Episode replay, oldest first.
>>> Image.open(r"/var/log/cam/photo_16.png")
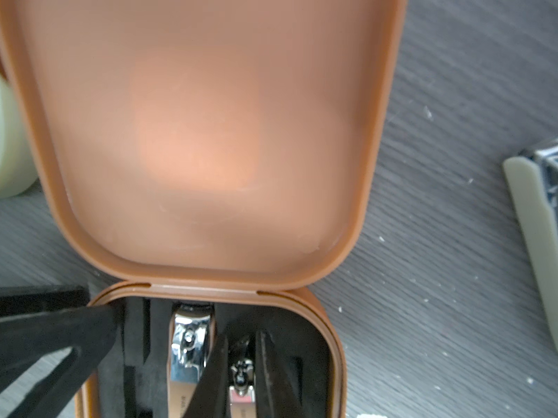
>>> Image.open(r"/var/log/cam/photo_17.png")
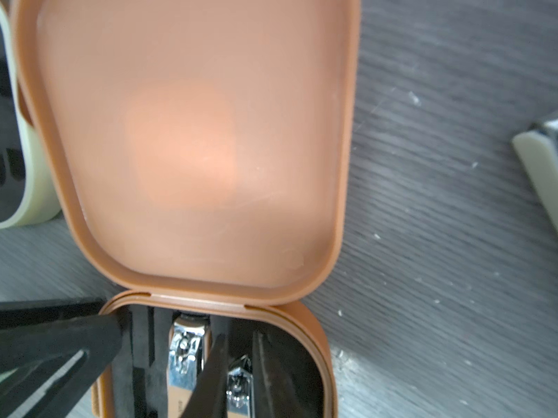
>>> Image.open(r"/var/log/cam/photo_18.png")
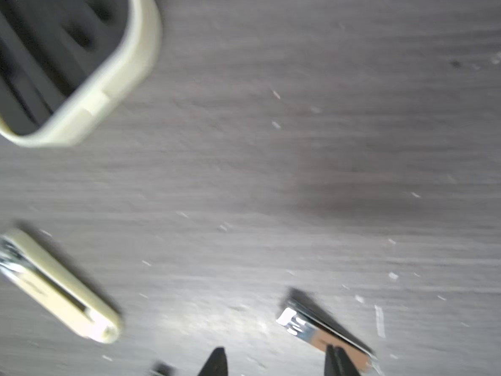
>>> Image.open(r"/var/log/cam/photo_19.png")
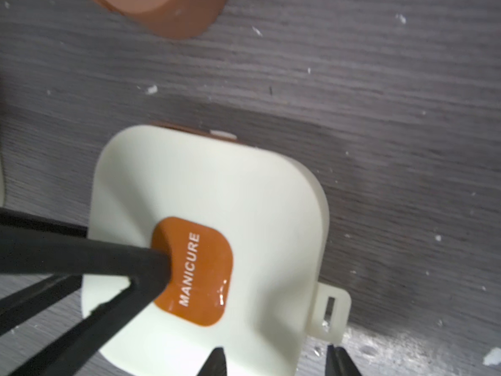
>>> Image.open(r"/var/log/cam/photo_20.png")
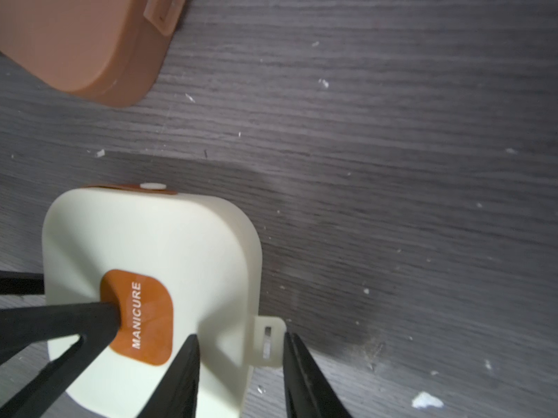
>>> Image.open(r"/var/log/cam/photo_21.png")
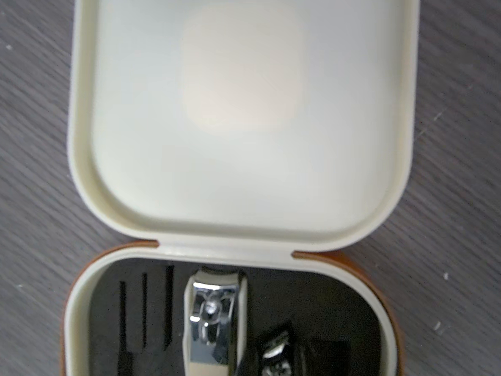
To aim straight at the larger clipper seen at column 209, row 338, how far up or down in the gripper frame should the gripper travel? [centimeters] up 1.0
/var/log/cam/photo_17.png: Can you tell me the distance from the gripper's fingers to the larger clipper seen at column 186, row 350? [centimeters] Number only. 2.7
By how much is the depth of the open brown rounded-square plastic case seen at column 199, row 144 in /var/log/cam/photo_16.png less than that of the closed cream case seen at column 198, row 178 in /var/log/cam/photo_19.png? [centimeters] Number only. 3.8
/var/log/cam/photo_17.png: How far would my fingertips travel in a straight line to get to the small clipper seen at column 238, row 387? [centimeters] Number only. 1.6
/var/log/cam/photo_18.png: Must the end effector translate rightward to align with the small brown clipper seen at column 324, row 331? yep
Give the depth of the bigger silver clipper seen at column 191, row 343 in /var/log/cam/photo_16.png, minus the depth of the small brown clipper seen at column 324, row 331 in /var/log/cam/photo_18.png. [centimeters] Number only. -7.2
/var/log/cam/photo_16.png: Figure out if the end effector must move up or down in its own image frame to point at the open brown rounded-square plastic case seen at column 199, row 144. up
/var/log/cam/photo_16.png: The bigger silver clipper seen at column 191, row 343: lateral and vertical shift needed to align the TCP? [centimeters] left 2.3; up 0.6
